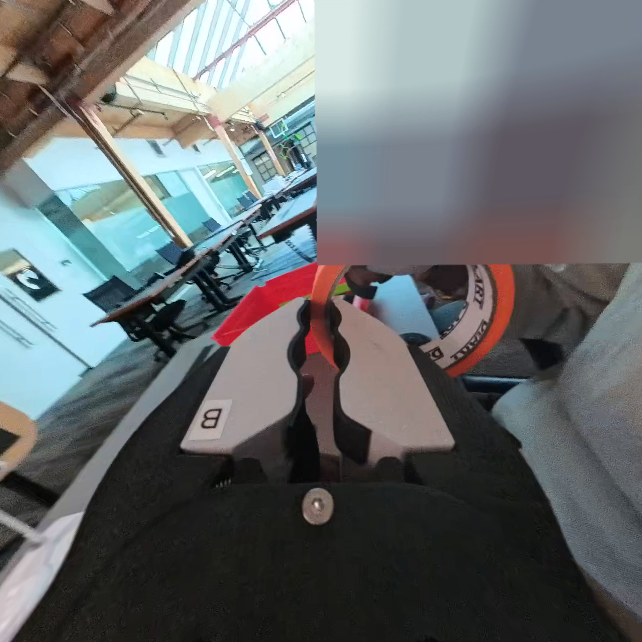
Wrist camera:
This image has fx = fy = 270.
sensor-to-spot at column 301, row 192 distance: 2.83 metres
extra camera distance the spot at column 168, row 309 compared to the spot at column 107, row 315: 0.66 metres
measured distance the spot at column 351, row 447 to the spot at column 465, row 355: 0.10 metres
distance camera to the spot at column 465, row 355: 0.14 metres
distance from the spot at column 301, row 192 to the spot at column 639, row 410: 3.04 metres
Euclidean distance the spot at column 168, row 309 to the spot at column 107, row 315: 0.68 metres
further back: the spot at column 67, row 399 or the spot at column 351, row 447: the spot at column 67, row 399
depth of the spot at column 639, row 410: 0.18 metres
